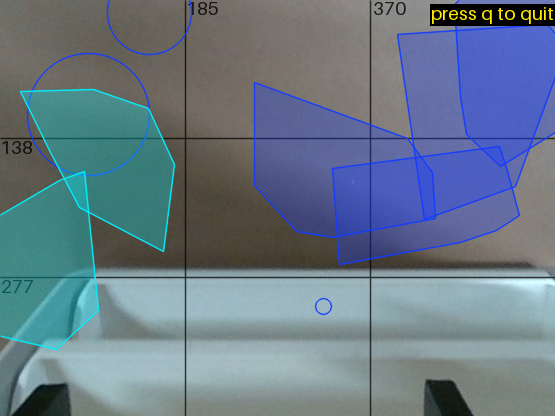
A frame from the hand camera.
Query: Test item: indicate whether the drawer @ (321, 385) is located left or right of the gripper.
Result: Right.
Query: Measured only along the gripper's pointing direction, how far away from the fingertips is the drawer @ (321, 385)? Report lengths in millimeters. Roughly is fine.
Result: Roughly 85 mm.
